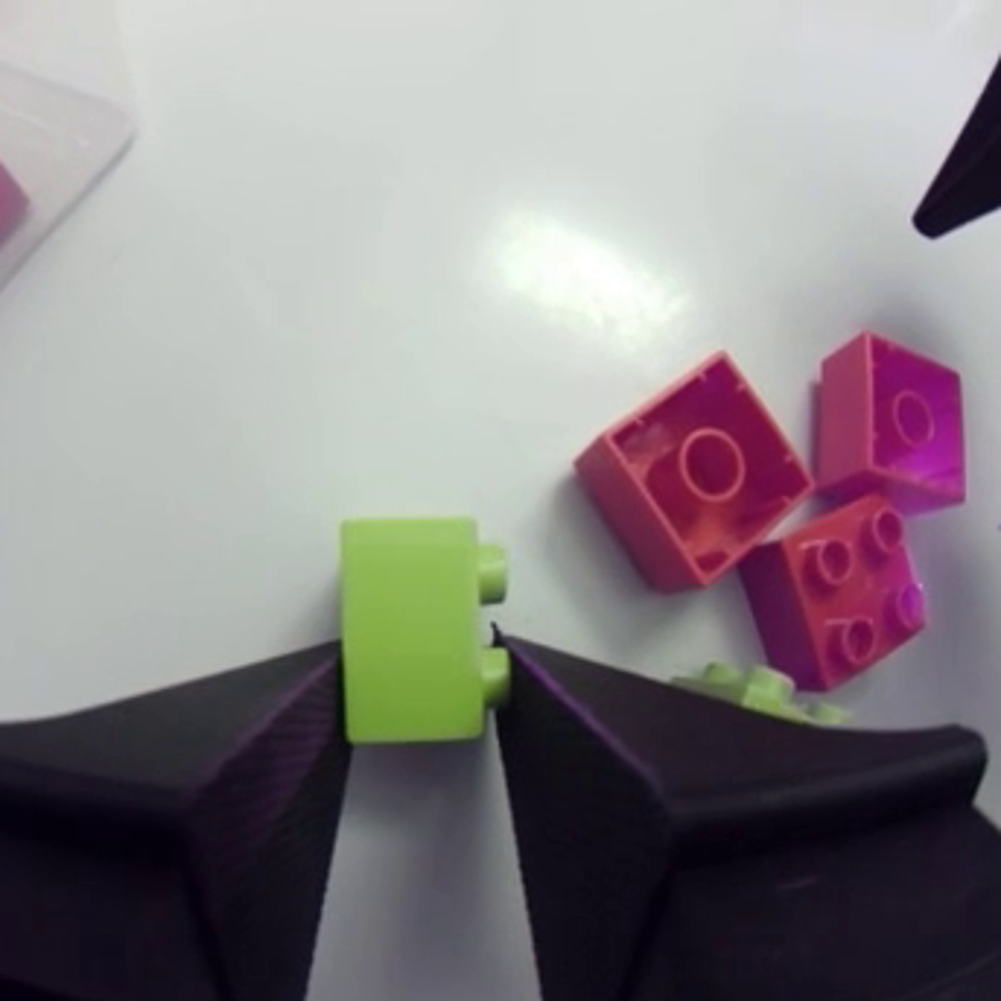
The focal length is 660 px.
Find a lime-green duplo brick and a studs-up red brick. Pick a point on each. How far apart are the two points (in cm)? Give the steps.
Lime-green duplo brick: pixel (424, 672), depth ≈ 8.8 cm
Studs-up red brick: pixel (833, 588), depth ≈ 10.5 cm
Gap in the image plane ≈ 7.6 cm
Depth gap = 10.5 - 8.8 = 1.7 cm
Straight-line distance = √(gap in the image plane² + depth gap²) = √(7.6² + 1.7²) = 7.8 cm
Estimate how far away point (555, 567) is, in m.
0.12
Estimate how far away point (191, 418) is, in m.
0.13
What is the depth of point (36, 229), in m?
0.13
